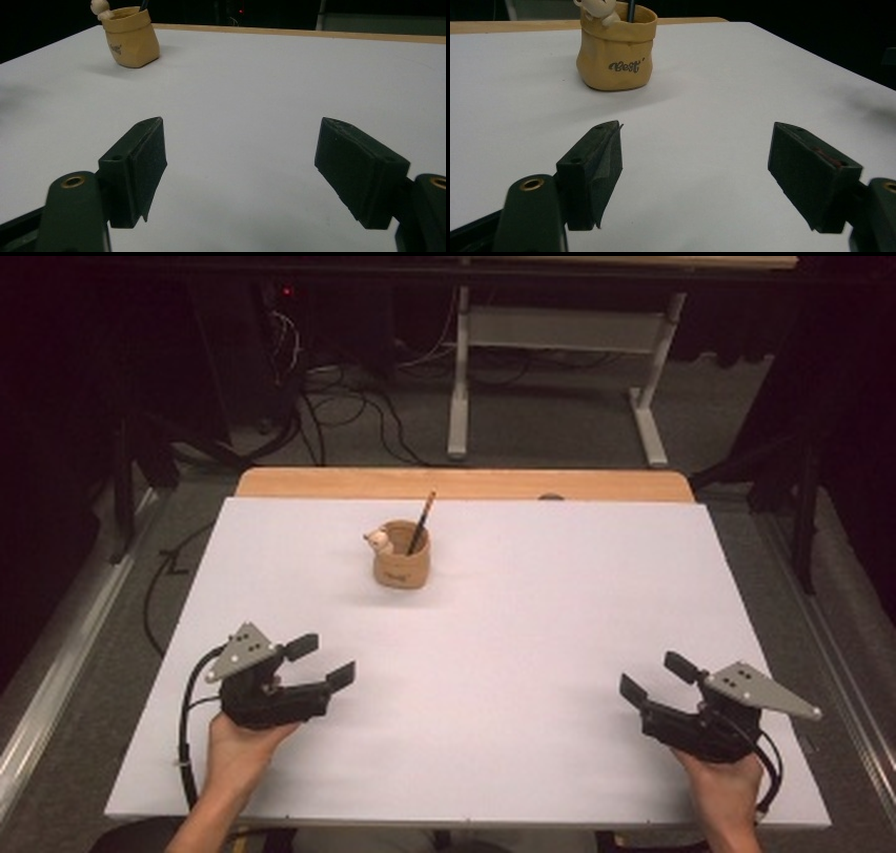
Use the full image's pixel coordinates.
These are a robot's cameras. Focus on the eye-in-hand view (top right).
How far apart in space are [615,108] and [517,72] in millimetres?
120

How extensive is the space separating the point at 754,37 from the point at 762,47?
6.7cm

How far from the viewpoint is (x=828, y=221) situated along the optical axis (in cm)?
7.0

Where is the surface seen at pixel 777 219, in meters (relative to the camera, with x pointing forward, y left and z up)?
(0.175, -0.081, -0.073)

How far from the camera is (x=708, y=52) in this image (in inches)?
16.19

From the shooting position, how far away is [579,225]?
7.2 cm

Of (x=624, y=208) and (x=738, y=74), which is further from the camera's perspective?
(x=738, y=74)

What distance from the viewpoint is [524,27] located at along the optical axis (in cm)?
38.0

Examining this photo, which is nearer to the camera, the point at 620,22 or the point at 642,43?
the point at 620,22

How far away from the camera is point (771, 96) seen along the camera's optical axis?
327 mm

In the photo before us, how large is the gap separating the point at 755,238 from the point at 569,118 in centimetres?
18.4

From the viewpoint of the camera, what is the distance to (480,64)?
24.7 cm

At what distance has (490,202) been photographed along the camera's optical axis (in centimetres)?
14.0

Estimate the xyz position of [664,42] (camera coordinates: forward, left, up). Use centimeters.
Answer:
(40.3, 1.4, 14.8)

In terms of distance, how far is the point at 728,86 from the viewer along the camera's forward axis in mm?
324

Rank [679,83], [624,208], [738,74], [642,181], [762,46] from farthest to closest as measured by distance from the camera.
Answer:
1. [762,46]
2. [738,74]
3. [679,83]
4. [642,181]
5. [624,208]

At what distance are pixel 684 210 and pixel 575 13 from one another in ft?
5.737

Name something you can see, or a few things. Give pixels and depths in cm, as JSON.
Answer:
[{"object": "holder", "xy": [615, 50], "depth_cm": 22.6}]
